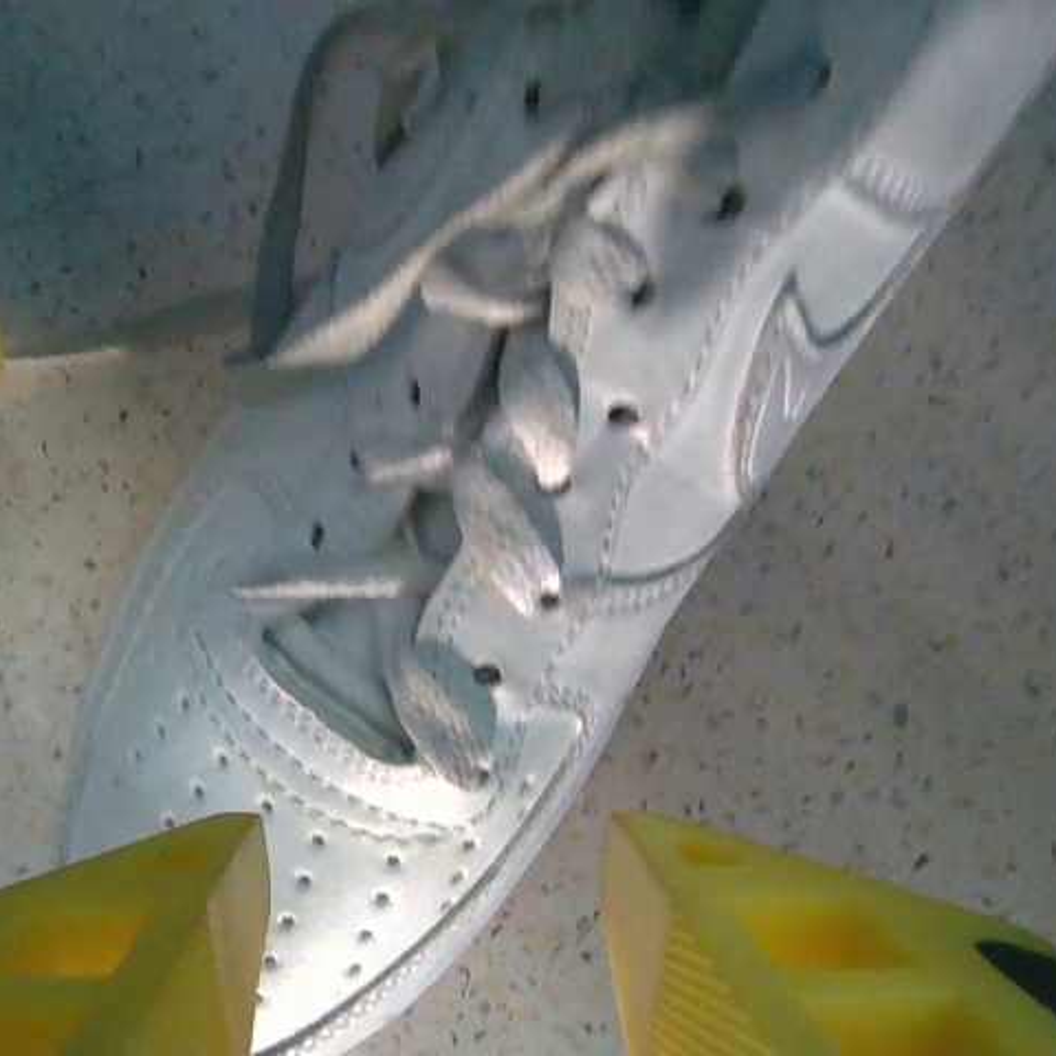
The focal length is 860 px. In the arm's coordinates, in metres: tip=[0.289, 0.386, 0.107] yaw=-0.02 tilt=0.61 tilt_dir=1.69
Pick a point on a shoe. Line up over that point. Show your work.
Shoe: pixel (650, 214)
Where the gripper would land: (451, 816)
Gap right in the image ≈ 0.026 m
Gap up in the image ≈ 0.069 m
Image right, in the arm's axes = (cos(yaw), sin(yaw)) = (cos(-0.02), sin(-0.02)) = (1.000, -0.020)
Image up, in the arm's axes = (-sin(yaw), cos(yaw)) = (0.020, 1.000)
Move = gap right · image right + gap up · image up = 0.026 · (1.000, -0.020) + 0.069 · (0.020, 1.000) = (0.027, 0.068) m
Target = tip + move = (0.289, 0.386) + (0.027, 0.068) = (0.316, 0.454) m
Distance to move = √(0.027² + 0.068²) = 0.073 m
Lined up before moving (within 0.02 m)? 0.073 ≥ 0.02, so no
